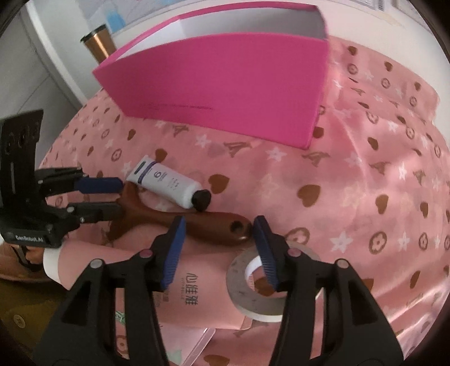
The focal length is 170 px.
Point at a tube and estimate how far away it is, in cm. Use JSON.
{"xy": [166, 184], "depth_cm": 14.0}
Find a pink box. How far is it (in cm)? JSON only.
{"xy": [225, 84], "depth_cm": 12.4}
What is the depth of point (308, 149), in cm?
14.8
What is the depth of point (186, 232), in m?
0.129
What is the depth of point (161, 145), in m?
0.195
